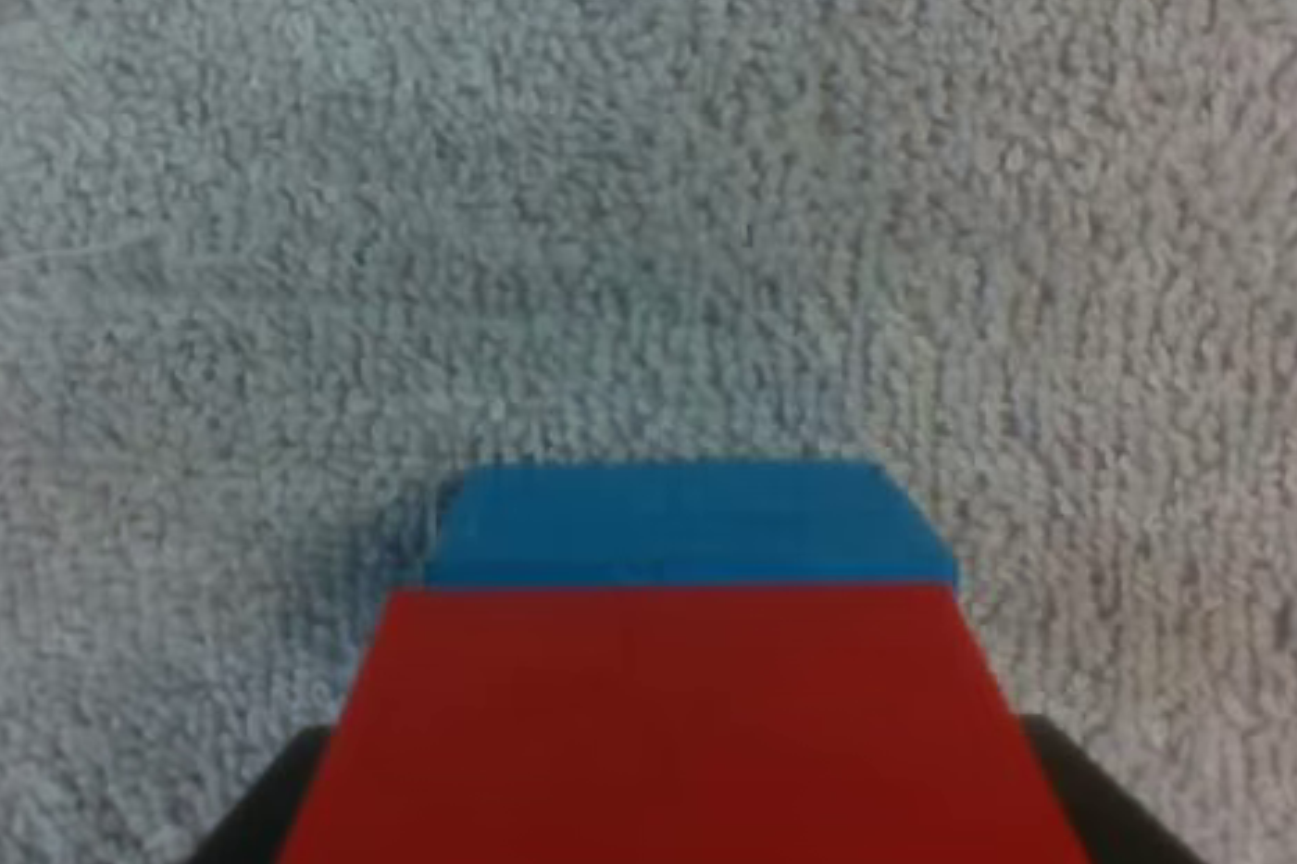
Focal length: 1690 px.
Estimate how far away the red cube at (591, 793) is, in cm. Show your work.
True size ~ 4.0 cm
Edges: (312, 793), (1051, 793)
Size in the image = 1051 - 312 = 739 px
Distance = focal length * true size / size in the image = 1690 * 4.0 / 739 = 9.1 cm
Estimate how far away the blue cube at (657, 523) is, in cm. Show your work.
True size ~ 3.8 cm
Edges: (439, 526), (925, 521)
Size in the image = sqrt((925 - 439)**2 + (526 - 521)**2) = 486 px
Distance = focal length * true size / size in the image = 1690 * 3.8 / 486 = 13.2 cm
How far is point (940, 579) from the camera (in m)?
0.124
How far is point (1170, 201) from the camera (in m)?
0.165
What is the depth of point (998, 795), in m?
0.092
